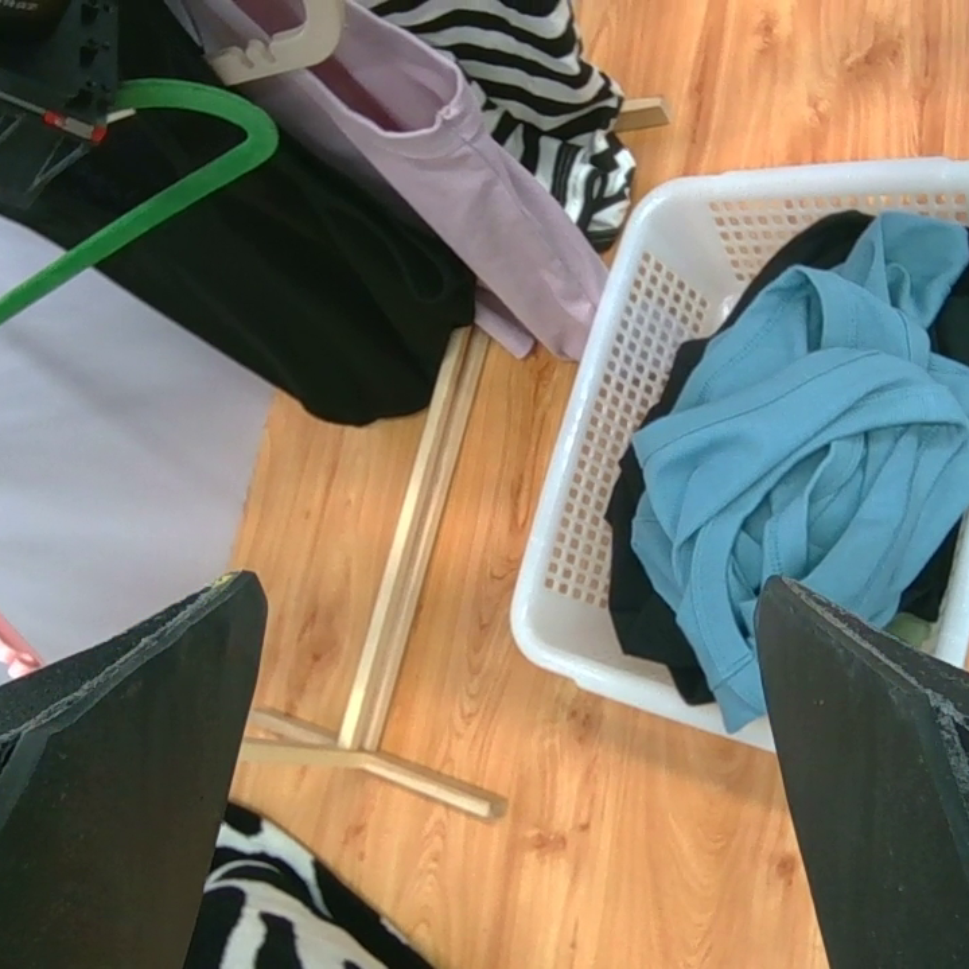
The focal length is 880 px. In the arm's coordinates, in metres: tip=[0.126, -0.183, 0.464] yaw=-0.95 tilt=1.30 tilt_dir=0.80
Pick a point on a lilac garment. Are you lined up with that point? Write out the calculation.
Lilac garment: at (378, 105)
Going straight down, the gripper lands at: (936, 769)
Gap right in the image: about -0.170 m
Gap up in the image: about 0.312 m
Image right, in the arm's axes = (cos(yaw), sin(yaw)) = (cos(-0.95), sin(-0.95)) = (0.582, -0.813)
Image up, in the arm's axes = (-sin(yaw), cos(yaw)) = (0.813, 0.582)
Move = gap right * image right + gap up * image up = -0.170 * (0.582, -0.813) + 0.312 * (0.813, 0.582) = (0.155, 0.320) m
Goal = tip + move = (0.126, -0.183) + (0.155, 0.320) = (0.281, 0.137) m
Distance to move = sqrt(0.155^2 + 0.320^2) = 0.356 m
Lined up (within 0.02 m)? 0.356 >= 0.02, so no
